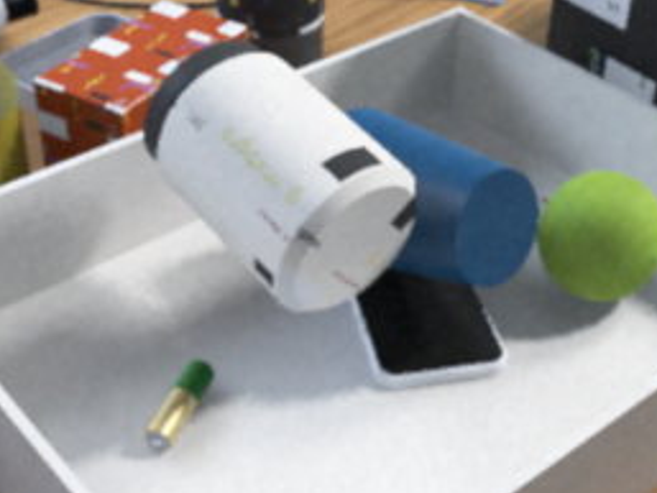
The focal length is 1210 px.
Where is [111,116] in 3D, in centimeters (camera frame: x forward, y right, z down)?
(67.4, -12.1, -7.3)

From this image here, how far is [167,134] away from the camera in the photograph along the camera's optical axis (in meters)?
0.573

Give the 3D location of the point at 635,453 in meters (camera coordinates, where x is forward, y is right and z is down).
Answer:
(0.532, 0.132, 0.089)

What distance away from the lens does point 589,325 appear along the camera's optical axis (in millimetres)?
651

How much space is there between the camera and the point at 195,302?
25.98 inches

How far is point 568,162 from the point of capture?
0.758 meters

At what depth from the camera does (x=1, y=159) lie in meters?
0.692

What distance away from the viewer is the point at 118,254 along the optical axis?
2.261 ft

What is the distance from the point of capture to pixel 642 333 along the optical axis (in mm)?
647

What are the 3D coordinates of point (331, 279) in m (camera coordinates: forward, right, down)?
(0.560, 0.001, 0.015)

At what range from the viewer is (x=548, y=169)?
0.766 m

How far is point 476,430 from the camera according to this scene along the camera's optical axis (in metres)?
0.591
